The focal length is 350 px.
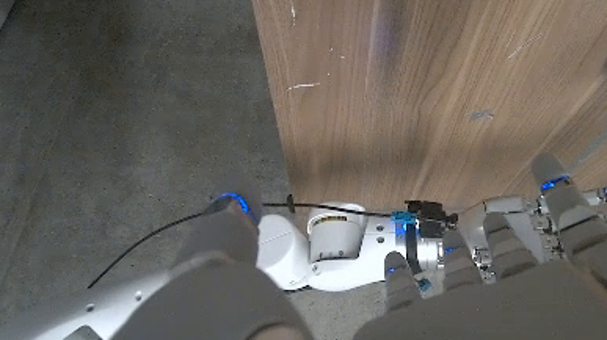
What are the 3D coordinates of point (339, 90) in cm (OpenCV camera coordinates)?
(4.5, -8.4, 40.9)

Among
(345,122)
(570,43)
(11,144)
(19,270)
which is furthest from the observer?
(11,144)

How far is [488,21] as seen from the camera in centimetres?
31.9

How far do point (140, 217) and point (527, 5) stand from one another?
91.9cm

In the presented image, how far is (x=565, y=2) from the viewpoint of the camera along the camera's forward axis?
0.966 feet

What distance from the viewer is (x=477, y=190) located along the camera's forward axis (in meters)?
0.58

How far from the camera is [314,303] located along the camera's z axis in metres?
0.79

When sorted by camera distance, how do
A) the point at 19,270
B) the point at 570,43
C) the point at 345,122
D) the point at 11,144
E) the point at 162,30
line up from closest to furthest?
the point at 570,43 → the point at 345,122 → the point at 19,270 → the point at 11,144 → the point at 162,30

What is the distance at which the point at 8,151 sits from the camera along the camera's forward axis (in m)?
1.06

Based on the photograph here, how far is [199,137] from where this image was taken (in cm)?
106.1

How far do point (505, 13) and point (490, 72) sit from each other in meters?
0.07

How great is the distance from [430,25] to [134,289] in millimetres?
402

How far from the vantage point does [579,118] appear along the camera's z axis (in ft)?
1.36

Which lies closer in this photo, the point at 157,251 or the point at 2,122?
the point at 157,251

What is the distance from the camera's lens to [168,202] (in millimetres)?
969

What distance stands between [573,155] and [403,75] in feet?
1.13

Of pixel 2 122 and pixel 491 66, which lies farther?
pixel 2 122

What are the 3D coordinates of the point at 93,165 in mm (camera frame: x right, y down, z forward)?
(-519, -5, 1034)

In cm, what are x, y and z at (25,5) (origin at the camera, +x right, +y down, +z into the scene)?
(-83.1, -46.1, 133.3)

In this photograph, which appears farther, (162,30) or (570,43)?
(162,30)

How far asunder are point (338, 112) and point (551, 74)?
256 mm

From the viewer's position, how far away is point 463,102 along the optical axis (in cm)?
40.8

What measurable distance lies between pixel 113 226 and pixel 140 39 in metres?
0.58
